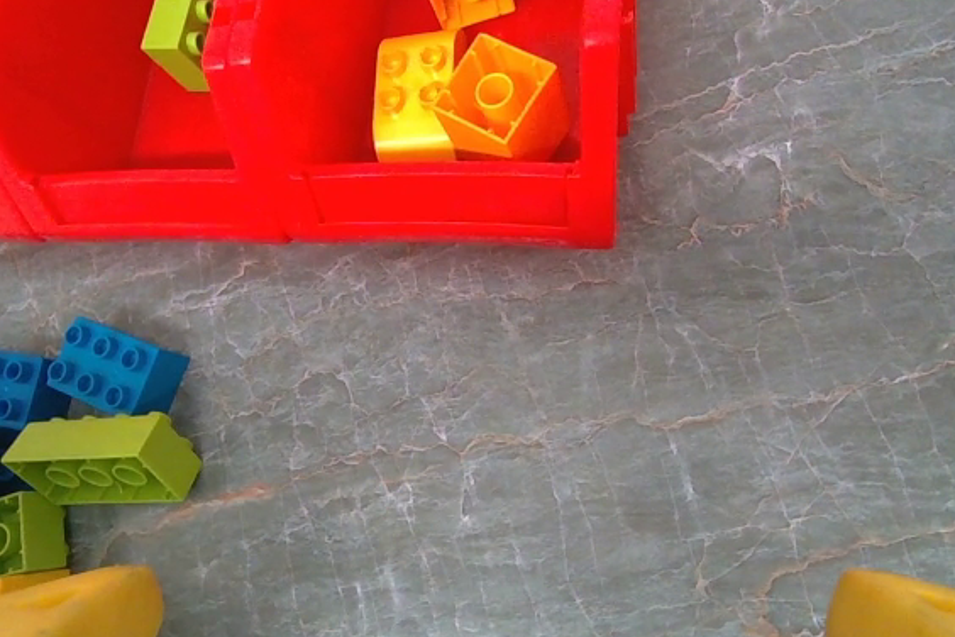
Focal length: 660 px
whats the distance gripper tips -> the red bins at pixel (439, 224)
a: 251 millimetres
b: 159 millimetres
b
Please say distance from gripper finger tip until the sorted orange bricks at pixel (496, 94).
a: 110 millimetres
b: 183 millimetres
b
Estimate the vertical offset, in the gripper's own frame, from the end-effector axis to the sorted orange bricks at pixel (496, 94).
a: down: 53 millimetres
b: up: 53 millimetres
b
